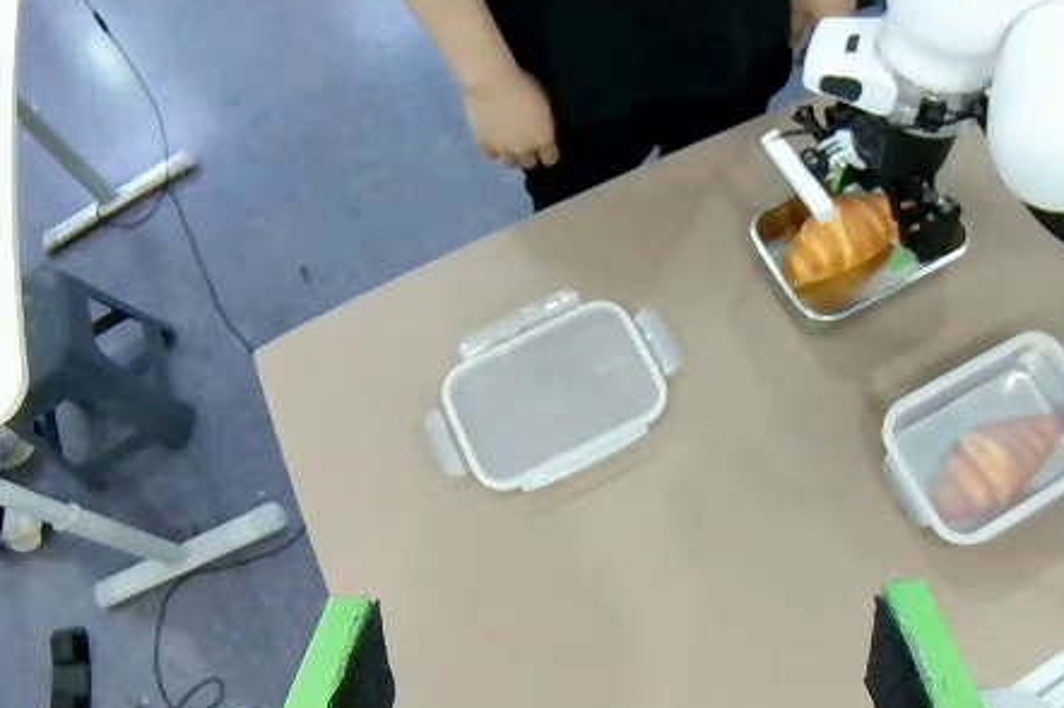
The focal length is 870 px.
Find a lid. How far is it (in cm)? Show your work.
Position in the image: (559, 386)
Opposite edges: (436, 447), (666, 332)
Span in the image = √((666 − 436)² + (447 − 332)²) = 257 px
Real span ≈ 23.2 cm
Depth = focal length × real span / span in the image = 870 × 23.2 / 257 = 78.5 cm
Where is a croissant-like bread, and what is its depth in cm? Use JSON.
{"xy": [992, 465], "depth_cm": 69.0}
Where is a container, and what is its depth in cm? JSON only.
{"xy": [1024, 379], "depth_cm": 75.1}
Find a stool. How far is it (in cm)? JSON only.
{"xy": [71, 369], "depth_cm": 142.0}
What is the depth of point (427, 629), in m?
0.716
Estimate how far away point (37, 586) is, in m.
1.666
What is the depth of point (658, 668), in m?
0.693
